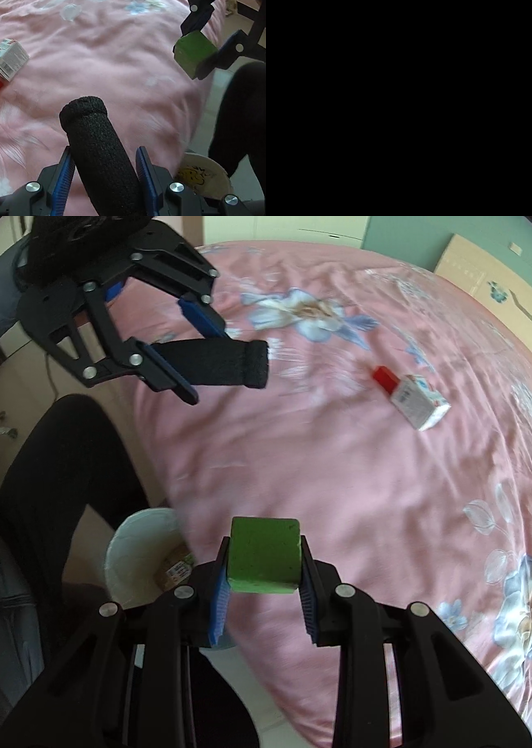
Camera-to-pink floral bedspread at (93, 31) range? about 0.292 m
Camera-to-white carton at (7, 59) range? about 0.228 m
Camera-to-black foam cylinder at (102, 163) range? about 0.095 m
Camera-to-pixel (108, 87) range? about 0.227 m
